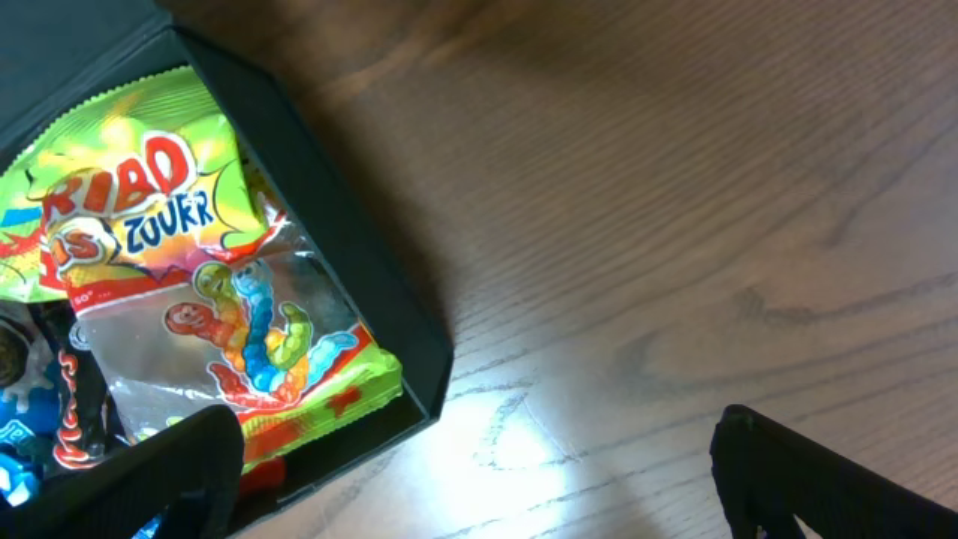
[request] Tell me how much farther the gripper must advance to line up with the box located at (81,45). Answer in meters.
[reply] around 0.125 meters
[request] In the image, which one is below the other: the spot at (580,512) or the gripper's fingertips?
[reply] the spot at (580,512)
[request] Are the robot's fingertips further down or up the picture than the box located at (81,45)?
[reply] down
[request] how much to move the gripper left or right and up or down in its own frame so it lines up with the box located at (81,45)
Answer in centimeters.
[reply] left by 14.8 centimeters; up by 7.2 centimeters
